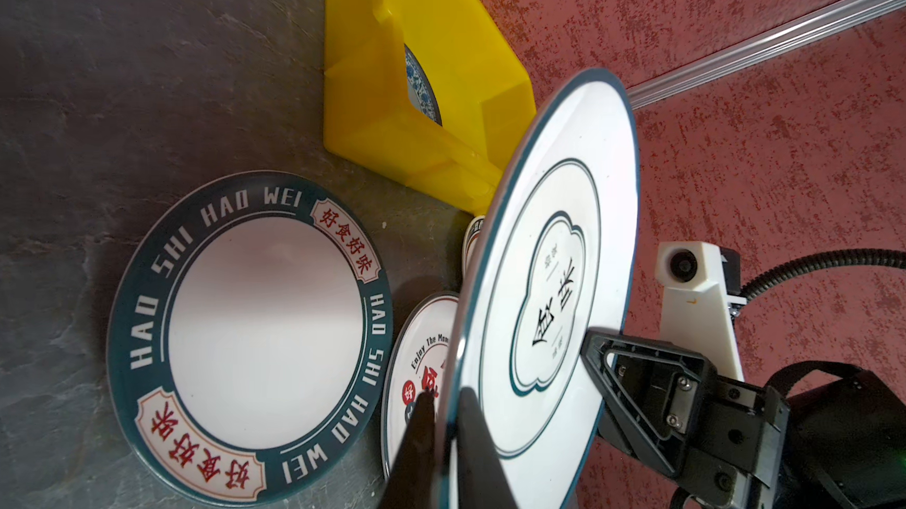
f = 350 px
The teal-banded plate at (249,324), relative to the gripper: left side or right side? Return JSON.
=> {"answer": "left"}
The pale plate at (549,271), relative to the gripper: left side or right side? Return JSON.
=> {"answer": "right"}
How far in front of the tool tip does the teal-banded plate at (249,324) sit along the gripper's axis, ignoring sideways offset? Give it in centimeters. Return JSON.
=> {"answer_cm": 9.8}
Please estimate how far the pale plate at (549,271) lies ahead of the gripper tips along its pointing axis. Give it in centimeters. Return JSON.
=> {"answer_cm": 5.5}
